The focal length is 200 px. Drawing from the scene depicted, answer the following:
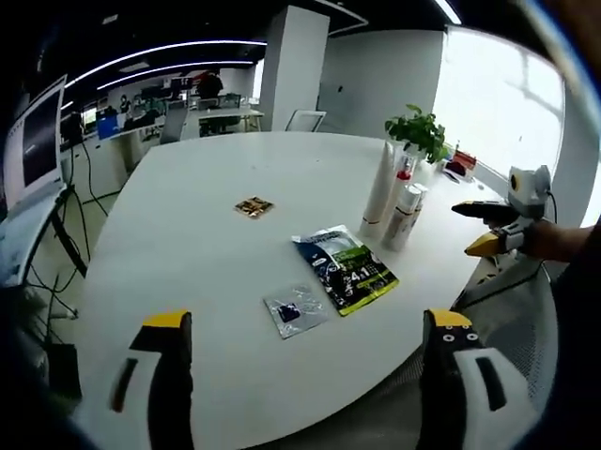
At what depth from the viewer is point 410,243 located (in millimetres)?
370

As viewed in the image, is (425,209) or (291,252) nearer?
(291,252)

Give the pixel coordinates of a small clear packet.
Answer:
[295, 310]

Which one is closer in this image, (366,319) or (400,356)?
(400,356)

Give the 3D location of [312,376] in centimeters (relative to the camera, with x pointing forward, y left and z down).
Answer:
(16.3, -0.8, 16.1)

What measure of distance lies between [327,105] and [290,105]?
3.338 ft

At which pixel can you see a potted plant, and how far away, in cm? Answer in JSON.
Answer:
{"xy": [421, 132], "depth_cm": 82.1}

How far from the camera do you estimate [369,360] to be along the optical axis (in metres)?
0.180

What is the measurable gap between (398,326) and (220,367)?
225mm

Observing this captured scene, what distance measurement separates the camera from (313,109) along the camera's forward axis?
279.5 centimetres

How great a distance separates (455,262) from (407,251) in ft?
0.441

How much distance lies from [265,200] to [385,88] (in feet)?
9.639

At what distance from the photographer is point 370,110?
8.432 feet

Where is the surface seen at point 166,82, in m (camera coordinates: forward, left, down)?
(2.993, 3.377, -3.466)

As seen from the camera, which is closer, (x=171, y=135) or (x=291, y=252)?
(x=291, y=252)

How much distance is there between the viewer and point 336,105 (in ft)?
10.030

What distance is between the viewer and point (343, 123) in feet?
10.126

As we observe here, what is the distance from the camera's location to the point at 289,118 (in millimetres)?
2707

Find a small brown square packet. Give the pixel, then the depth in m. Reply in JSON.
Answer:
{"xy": [254, 206], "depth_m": 0.409}

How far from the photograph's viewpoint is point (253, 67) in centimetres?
433.4
